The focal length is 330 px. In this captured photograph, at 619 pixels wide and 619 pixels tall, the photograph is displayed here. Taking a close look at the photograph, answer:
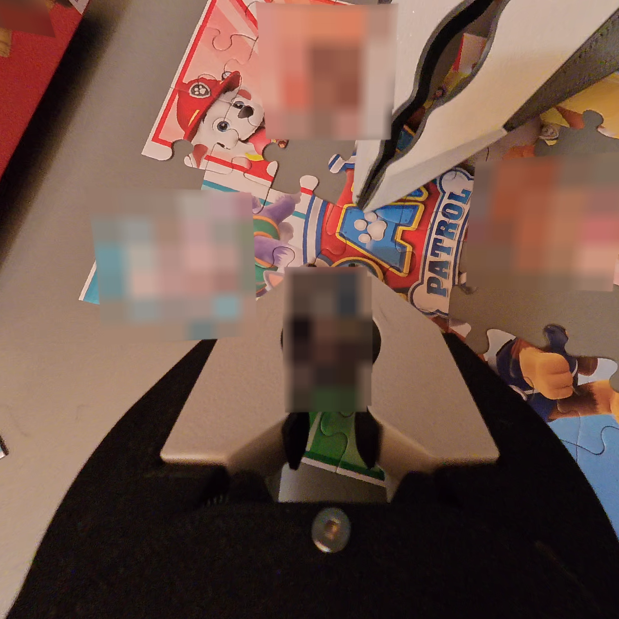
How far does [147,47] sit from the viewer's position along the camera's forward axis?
181 millimetres

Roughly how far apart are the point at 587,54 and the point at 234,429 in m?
0.14

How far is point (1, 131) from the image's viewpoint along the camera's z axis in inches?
6.03

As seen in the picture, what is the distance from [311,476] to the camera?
14.1 centimetres

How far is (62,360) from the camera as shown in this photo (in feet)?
0.52

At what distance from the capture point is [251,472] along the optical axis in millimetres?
62

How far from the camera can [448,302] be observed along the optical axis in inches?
5.83

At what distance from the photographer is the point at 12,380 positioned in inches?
6.19

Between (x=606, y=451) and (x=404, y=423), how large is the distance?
5.19 inches

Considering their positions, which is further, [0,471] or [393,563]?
[0,471]

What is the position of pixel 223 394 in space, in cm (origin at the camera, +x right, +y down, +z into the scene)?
(-1.9, 2.0, 7.9)

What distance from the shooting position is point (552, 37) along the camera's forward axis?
0.290ft

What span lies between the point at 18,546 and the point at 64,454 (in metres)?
0.04

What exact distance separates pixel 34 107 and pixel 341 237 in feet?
0.50

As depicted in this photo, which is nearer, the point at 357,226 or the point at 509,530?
the point at 509,530

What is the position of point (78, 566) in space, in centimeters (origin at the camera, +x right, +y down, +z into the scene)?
(-3.4, 3.8, 5.3)

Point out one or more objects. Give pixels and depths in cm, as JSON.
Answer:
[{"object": "red box", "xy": [0, 116], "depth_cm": 15.2}]

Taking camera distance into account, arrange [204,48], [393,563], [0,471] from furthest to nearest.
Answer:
1. [204,48]
2. [0,471]
3. [393,563]
